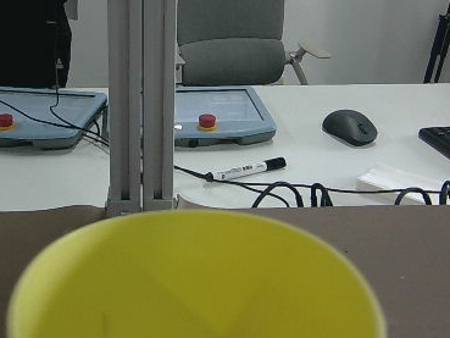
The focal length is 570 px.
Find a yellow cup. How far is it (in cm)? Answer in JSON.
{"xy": [171, 304], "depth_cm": 20.2}
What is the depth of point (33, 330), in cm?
15.1
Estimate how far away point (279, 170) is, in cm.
91.1
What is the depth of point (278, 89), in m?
1.288
